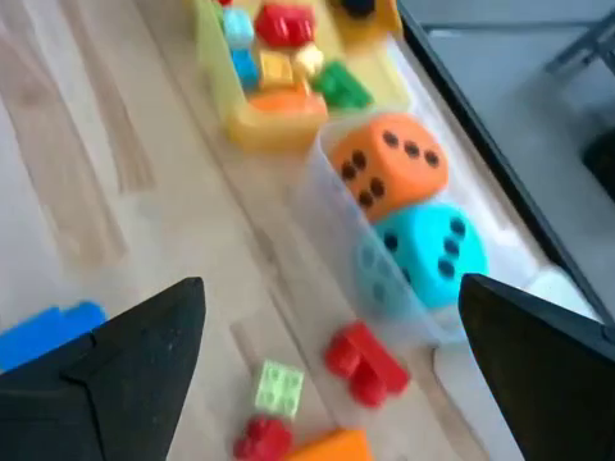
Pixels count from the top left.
Listing them right to left as the camera sees them, which should I name first, the blue block located at (x=46, y=336) or the red block located at (x=363, y=361)?
the red block

Is a small rightward camera yaw a good way to centre the blue block located at (x=46, y=336)?
no

